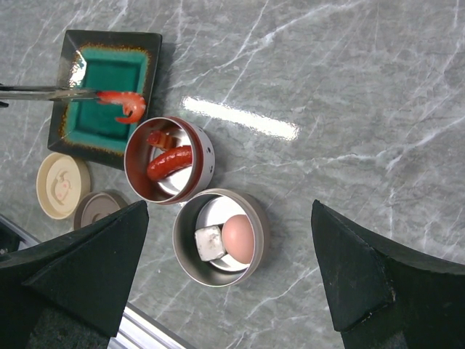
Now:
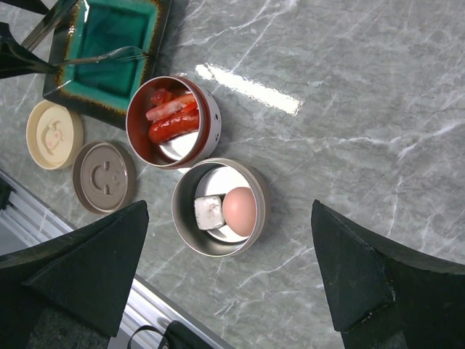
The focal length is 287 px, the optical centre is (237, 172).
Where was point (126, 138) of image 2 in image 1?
[125, 179]
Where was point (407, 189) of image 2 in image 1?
[399, 200]
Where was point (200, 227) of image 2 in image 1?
[202, 259]
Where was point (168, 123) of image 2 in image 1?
[164, 160]
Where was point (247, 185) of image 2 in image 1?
[243, 213]
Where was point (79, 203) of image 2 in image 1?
hidden
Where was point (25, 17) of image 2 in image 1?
[30, 78]
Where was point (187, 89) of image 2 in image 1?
[179, 127]
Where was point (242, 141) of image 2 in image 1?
[236, 170]
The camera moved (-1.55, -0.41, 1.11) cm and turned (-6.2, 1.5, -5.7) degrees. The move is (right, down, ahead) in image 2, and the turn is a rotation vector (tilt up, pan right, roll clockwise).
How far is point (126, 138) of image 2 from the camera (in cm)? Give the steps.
Same point in image 1: (125, 179)
Lens distortion: small
With the camera's turn undone = (125, 179) rotated by (6.2, -1.5, 5.7) degrees = (117, 136)
Shift in x = 117 − 126 = -9 px, too small to triangulate
Estimated depth ≈ 43.8 cm
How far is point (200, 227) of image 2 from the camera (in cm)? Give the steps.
Same point in image 1: (202, 259)
Lens distortion: small
With the camera's turn undone = (202, 259) rotated by (6.2, -1.5, 5.7) degrees = (189, 222)
Shift in x = 189 − 200 = -11 px
Pixels from centre = 189 − 237 = -48 px
Depth = (focal length × move right − pixels from centre × move ahead) ÷ shift = (287 × (-1.55) − (-48) × 1.11) ÷ (-11) = (-444.85 − (-53.28)) ÷ (-11) = -391.57 ÷ (-11) = 35.6 cm
